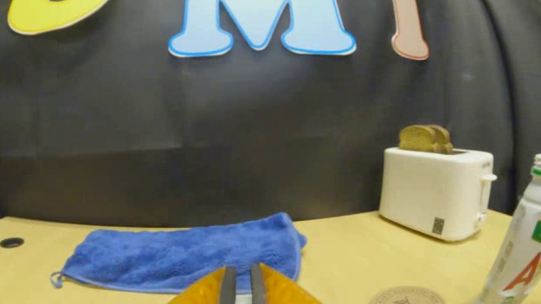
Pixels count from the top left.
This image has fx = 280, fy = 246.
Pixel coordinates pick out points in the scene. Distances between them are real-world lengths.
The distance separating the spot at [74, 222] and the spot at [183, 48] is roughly 49.4cm.
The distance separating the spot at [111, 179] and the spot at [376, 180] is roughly 57.6cm.
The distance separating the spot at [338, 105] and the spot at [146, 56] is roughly 40.4cm.
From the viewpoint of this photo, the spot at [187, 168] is 51.1cm away.
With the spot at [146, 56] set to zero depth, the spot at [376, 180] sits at 12.4cm.
